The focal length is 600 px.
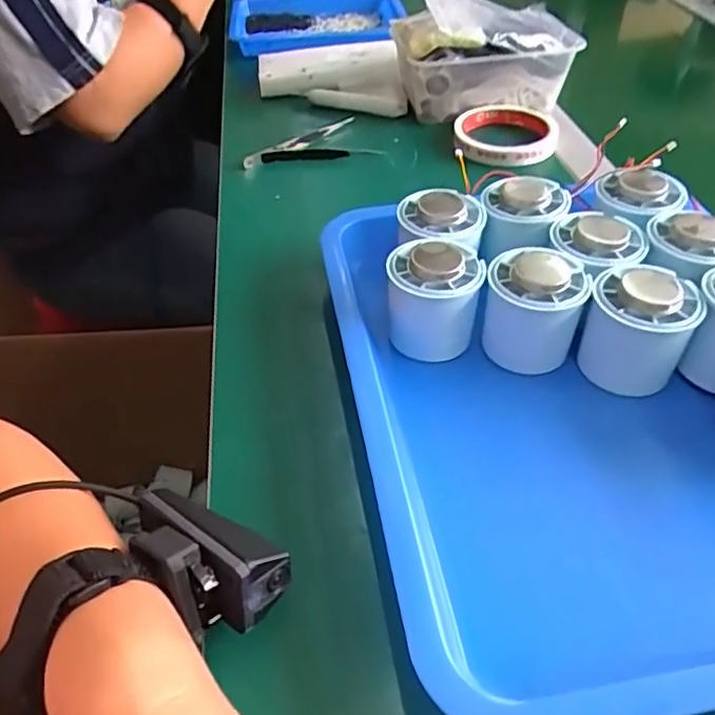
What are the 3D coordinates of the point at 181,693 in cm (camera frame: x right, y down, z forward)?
(-5.1, 9.7, 17.4)

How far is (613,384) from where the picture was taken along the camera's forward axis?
0.343 meters

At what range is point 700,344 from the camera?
1.039 ft

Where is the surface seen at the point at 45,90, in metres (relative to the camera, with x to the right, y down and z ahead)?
(-0.291, -0.250, 0.564)

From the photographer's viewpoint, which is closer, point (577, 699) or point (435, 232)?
point (577, 699)

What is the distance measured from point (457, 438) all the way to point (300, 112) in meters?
0.415

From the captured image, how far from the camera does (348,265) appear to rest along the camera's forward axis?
1.353 feet

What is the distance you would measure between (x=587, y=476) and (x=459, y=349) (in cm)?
10.4

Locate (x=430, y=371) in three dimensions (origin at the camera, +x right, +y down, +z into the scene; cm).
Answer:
(4.5, 0.9, 36.8)

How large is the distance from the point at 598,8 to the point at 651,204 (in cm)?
96.3

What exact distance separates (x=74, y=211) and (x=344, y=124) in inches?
18.76

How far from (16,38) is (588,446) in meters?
0.588

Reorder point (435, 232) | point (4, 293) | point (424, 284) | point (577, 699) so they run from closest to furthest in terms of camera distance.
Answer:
point (577, 699) → point (424, 284) → point (435, 232) → point (4, 293)

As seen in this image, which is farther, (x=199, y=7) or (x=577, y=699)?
(x=199, y=7)

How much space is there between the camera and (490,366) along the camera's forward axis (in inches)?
14.09

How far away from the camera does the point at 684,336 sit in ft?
1.053

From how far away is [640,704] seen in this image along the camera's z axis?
0.203 metres

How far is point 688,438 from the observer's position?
12.96 inches

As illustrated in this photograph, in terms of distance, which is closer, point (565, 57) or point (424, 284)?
point (424, 284)

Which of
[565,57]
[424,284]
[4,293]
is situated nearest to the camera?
[424,284]

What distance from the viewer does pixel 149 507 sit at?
10.10 inches

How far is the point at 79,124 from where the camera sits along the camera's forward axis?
0.603m

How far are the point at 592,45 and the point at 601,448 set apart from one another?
1128 mm
